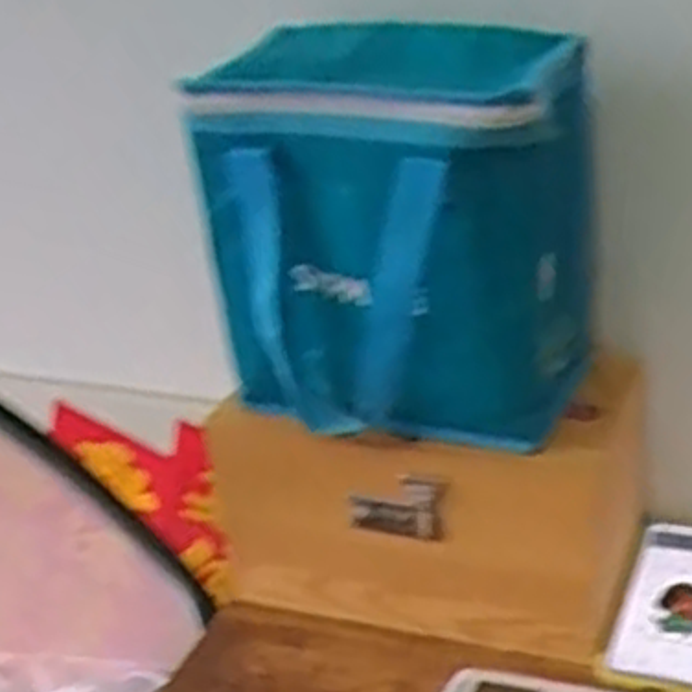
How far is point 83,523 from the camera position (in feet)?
3.652

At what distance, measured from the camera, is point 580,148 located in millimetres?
711

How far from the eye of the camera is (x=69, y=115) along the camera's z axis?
580 mm

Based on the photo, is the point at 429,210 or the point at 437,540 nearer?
the point at 429,210

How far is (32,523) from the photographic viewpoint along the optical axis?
1138 millimetres

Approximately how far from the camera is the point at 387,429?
715 millimetres

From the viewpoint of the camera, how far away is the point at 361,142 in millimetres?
645

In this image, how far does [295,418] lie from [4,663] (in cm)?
61.9

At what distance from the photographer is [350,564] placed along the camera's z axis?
79.2 centimetres

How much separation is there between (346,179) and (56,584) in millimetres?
667

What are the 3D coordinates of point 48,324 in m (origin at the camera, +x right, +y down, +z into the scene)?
(-0.212, -0.015, 0.877)

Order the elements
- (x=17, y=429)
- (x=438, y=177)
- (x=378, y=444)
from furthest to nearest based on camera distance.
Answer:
(x=17, y=429)
(x=378, y=444)
(x=438, y=177)

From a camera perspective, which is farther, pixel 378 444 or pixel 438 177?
pixel 378 444

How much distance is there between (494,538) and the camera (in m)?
0.746

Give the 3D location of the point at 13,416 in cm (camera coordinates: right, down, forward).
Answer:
(-26.1, 5.7, 96.7)

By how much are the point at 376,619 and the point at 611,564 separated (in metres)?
0.164

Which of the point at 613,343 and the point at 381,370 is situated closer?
the point at 381,370

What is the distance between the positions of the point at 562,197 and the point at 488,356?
0.341ft

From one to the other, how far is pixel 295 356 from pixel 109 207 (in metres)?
0.145

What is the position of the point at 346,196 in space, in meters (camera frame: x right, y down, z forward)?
(0.001, -0.085, 0.679)

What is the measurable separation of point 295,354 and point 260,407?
0.054m

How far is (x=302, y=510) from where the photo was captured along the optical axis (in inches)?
30.99

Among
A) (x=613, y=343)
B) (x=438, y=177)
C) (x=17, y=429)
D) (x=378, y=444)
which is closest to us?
(x=438, y=177)
